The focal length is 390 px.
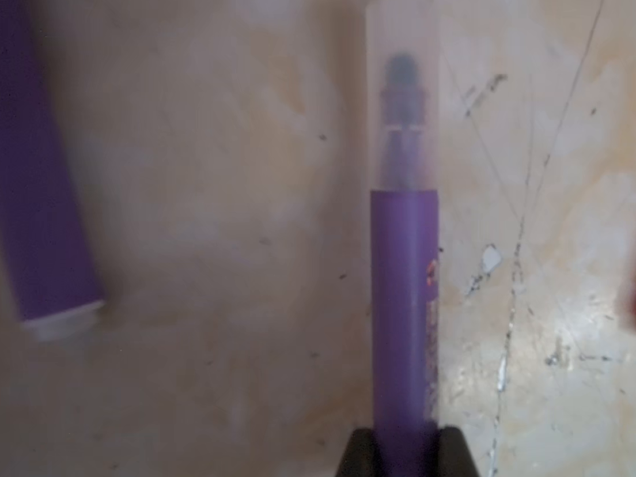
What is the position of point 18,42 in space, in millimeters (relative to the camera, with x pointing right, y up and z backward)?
(-66, 42, -104)

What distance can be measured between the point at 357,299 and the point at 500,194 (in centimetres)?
5.0

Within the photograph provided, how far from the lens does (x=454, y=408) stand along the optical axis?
0.11m

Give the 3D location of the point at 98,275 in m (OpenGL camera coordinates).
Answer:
(-0.054, -0.009, -0.115)

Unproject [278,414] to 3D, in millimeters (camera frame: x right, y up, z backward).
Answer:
(-10, -46, -114)

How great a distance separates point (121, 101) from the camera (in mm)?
110

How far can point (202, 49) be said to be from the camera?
0.11 m

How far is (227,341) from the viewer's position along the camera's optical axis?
0.11 meters

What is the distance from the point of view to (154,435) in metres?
0.12

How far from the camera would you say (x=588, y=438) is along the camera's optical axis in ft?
0.35

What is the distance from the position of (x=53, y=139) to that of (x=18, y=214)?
0.058 ft

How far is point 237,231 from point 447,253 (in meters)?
0.06

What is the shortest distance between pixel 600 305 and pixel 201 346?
116mm

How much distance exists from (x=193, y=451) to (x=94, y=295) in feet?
0.15

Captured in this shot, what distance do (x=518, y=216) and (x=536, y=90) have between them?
34 mm

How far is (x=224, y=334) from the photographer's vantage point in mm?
113

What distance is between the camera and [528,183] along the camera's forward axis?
102 mm

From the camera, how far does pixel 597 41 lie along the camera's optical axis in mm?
97
